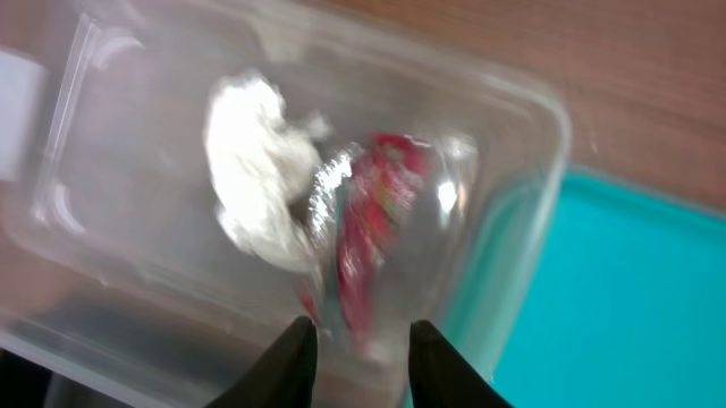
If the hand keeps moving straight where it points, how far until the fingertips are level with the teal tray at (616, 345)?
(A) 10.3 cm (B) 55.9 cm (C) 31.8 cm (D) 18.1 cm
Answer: A
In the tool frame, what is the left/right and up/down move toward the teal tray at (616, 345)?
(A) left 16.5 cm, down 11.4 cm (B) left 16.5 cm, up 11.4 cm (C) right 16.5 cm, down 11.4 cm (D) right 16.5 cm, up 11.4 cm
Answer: C
